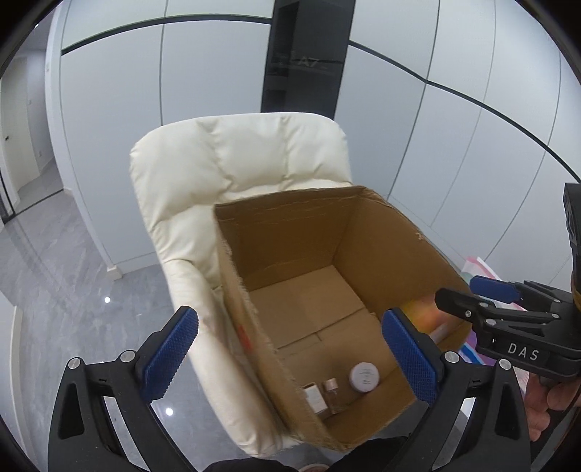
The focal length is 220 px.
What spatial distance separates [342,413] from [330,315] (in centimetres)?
19.7

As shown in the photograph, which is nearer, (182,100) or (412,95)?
(182,100)

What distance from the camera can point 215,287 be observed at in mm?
410

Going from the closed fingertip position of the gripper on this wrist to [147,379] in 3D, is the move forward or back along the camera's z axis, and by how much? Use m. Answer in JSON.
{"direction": "back", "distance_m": 0.074}

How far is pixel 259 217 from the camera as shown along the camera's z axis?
0.327 meters

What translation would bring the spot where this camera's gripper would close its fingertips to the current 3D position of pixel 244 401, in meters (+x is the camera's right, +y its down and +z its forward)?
(-0.051, 0.145, 0.078)

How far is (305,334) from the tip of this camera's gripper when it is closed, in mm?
287

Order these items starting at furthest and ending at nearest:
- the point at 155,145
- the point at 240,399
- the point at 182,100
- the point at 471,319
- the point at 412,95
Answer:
1. the point at 412,95
2. the point at 182,100
3. the point at 155,145
4. the point at 240,399
5. the point at 471,319

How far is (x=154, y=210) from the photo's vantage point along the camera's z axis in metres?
0.325

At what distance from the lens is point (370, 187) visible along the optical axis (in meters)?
1.431

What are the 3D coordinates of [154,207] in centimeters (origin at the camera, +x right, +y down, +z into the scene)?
(-22.7, -6.4, 32.5)

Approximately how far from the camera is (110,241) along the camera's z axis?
0.744 meters

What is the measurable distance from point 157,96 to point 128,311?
0.848m

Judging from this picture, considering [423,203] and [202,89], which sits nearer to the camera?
[202,89]

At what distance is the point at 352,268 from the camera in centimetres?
46.4

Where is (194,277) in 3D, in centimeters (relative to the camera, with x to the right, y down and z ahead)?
(-15.3, 5.3, 33.7)

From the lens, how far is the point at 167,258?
345mm

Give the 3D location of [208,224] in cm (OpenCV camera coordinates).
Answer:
(-14.6, -3.9, 38.9)

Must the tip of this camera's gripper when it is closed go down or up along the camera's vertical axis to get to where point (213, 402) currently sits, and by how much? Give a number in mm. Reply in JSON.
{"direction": "down", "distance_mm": 143}

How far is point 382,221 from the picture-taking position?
0.364 m

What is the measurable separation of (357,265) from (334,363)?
204 millimetres

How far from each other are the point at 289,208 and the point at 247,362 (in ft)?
0.851

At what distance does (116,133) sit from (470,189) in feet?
5.804

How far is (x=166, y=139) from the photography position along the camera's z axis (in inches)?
12.73

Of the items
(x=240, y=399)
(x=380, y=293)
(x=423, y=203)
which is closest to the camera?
(x=240, y=399)

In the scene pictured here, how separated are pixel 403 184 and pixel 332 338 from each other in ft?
4.832

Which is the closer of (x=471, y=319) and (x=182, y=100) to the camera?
(x=471, y=319)
